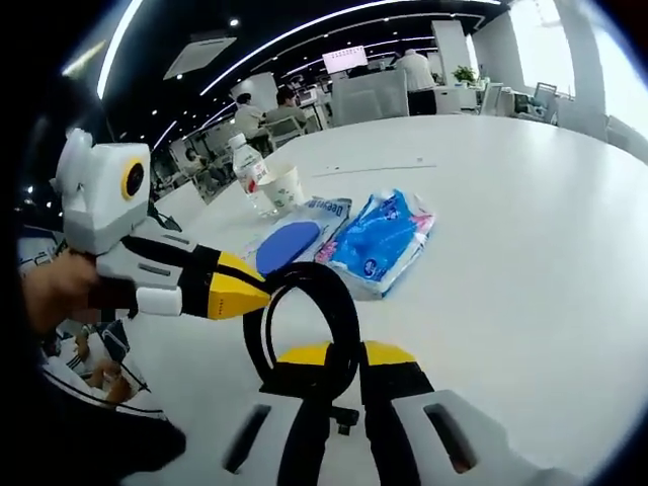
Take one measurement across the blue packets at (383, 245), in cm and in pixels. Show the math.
Actual size ≈ 8.5 cm
Endpoints: (354, 218), (407, 267)
Size in pixels = sqrt((407 - 354)^2 + (267 - 218)^2) = 72 px
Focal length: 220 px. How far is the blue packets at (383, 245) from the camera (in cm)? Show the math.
Distance from the camera = focal length * actual size / size in pixels = 220 * 8.5 / 72 = 26.0 cm
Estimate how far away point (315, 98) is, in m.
2.989
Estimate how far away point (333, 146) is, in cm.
69.9
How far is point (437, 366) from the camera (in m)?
0.152
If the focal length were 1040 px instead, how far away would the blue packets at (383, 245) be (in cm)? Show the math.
Distance from the camera = focal length * actual size / size in pixels = 1040 * 8.5 / 72 = 122.8 cm
